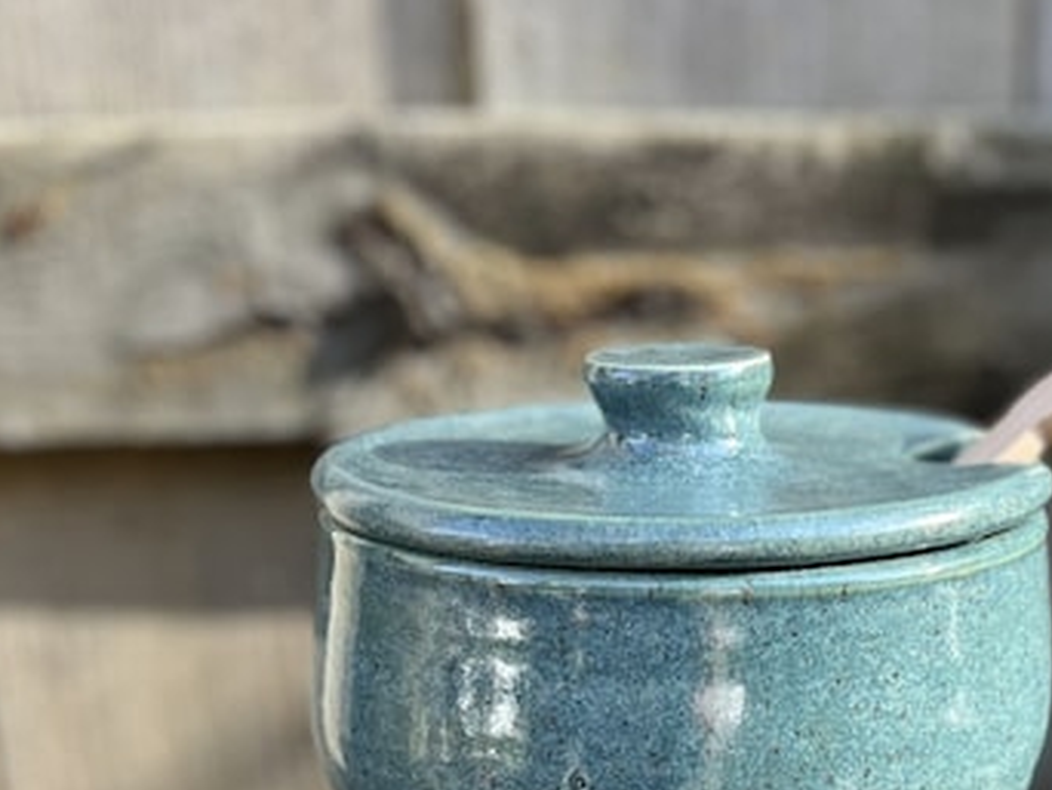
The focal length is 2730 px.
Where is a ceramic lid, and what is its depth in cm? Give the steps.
Pixel: (672, 474)
Opposite edges: (315, 474), (1047, 474)
Size in pixels = 1047 - 315 = 732 px
Real size ~ 11.3 cm
Depth = focal length * real size / size in pixels = 2730 * 11.3 / 732 = 42.1 cm
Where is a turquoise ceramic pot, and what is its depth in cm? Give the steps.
Pixel: (678, 687)
Opposite edges: (321, 674), (1047, 699)
Size in pixels = sqrt((1047 - 321)**2 + (699 - 674)**2) = 726 px
Real size ~ 11.0 cm
Depth = focal length * real size / size in pixels = 2730 * 11.0 / 726 = 41.4 cm
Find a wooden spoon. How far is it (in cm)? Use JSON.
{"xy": [1041, 419], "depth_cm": 45.8}
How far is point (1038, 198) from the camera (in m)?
0.69
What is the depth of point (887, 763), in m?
0.41
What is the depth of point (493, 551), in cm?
40.0
